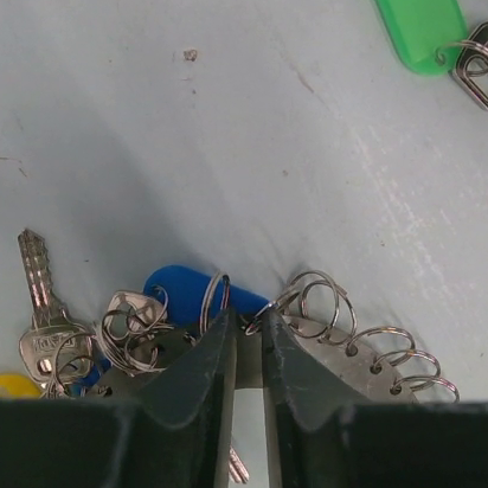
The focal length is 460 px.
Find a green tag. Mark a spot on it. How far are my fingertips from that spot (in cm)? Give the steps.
Where the fingertips would meet: at (247, 320), depth ≈ 14.9 cm
Green tag: at (421, 12), depth ≈ 13.9 cm
Ahead = object depth - fingertip depth = 13.9 - 14.9 = -1.0 cm
Right of the fingertips ≈ 5.3 cm
Down from the fingertips ≈ -9.5 cm
Total distance = √(ahead² + right² + down²) = √((-1.0)² + 5.3² + (-9.5)²) = 10.9 cm
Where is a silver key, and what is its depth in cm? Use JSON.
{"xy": [52, 326], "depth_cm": 15.9}
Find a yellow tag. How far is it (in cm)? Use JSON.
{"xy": [5, 385], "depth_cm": 16.4}
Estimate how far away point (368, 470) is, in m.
0.032
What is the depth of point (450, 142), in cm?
15.0
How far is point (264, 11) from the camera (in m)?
0.141
